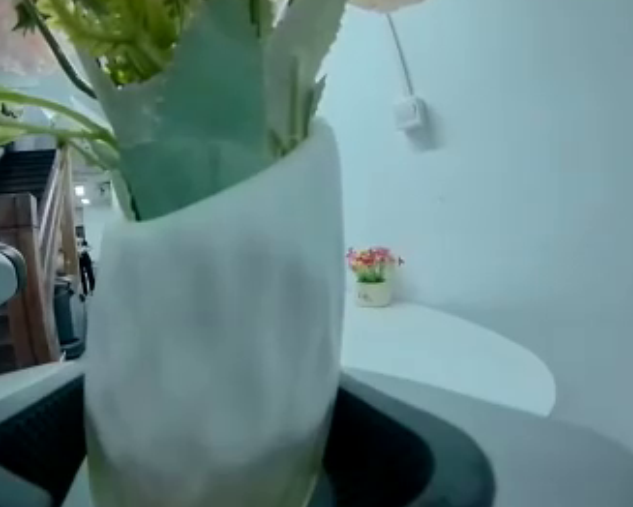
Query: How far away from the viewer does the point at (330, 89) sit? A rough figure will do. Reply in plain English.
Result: Roughly 115 cm from the viewpoint.
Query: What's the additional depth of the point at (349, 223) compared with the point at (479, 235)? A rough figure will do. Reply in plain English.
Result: The point at (349, 223) sits 36 cm further back.
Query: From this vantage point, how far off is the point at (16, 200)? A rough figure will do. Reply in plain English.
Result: About 79 cm.
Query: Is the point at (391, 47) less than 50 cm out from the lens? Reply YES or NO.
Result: NO
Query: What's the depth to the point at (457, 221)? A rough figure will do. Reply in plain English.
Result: It's roughly 87 cm from the lens.
